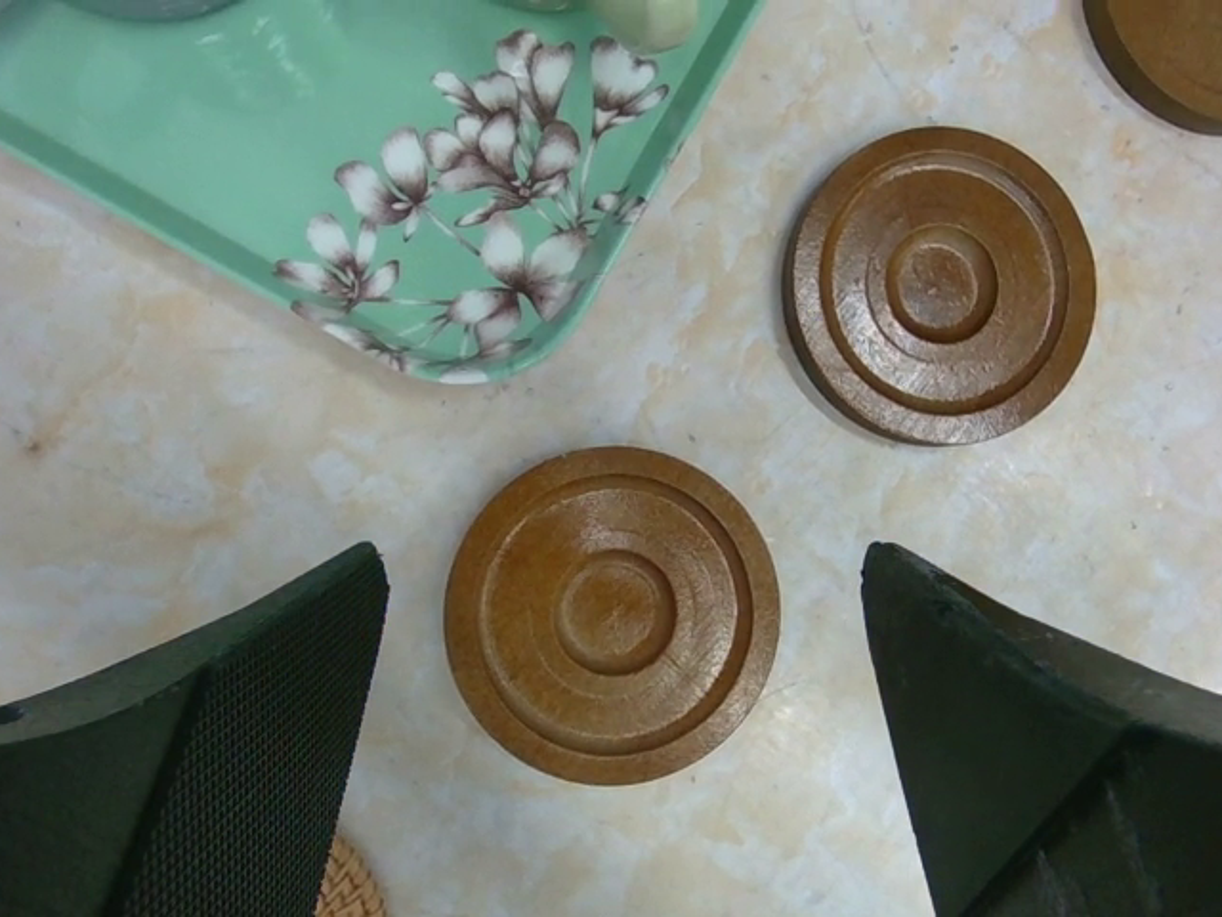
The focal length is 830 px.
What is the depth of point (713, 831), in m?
0.280
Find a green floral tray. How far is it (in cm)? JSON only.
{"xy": [398, 153], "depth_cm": 27.0}
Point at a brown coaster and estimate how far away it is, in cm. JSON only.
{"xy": [611, 591], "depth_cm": 27.1}
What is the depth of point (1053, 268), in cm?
28.6
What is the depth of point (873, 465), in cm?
28.8
